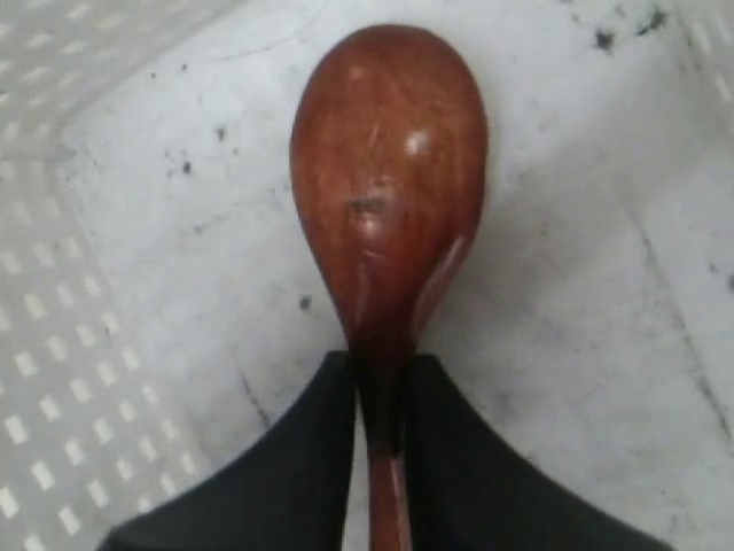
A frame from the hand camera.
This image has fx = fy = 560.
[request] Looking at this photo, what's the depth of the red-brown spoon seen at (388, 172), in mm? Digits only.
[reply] 102
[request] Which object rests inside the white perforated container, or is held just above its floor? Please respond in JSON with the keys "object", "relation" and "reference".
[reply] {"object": "spoon", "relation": "in", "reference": "white perforated container"}
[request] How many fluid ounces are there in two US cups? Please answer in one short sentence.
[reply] There are 16 US fluid ounces in two US cups.
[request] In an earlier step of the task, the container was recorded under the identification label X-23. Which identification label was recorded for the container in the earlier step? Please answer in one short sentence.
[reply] The container was recorded under the identification label X-23.
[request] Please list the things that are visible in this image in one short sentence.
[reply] The image shows a reddish-brown spoon, a white perforated basket with dark marks on its floor, and dark gripper fingers.
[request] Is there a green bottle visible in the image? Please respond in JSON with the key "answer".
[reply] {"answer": "no"}
